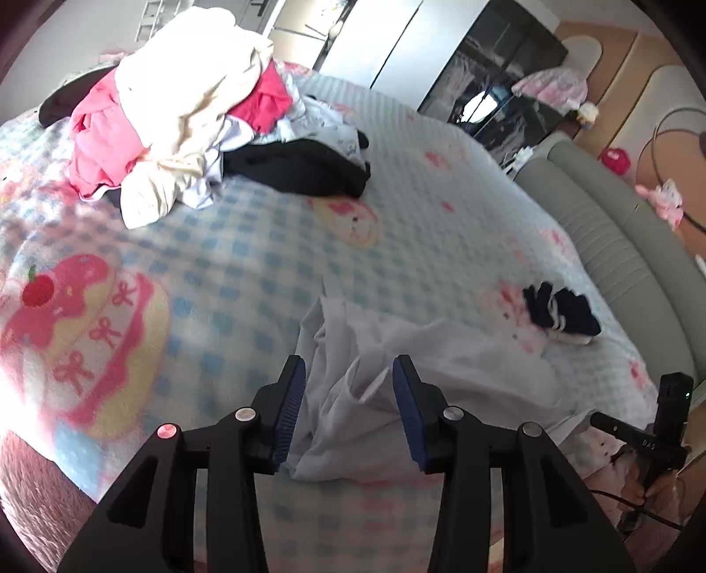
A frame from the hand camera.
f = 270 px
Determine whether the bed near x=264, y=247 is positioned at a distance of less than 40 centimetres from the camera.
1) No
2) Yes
2)
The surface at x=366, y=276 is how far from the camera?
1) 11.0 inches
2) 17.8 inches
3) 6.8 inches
1)
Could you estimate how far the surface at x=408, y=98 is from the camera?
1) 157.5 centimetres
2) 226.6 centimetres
1)
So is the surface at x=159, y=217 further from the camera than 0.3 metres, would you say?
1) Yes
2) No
2)
